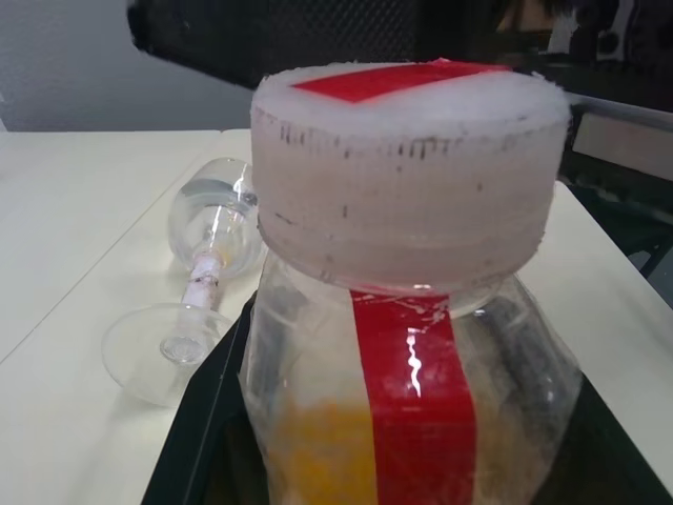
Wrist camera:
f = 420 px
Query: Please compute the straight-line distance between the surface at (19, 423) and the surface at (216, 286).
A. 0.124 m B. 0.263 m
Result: A
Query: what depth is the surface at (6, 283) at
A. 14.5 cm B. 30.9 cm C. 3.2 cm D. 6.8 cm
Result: B
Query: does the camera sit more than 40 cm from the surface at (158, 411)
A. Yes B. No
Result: B
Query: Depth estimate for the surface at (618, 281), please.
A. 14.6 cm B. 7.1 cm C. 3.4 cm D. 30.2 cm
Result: D
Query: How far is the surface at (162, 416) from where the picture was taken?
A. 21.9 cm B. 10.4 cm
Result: A
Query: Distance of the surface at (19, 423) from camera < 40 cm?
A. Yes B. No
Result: A
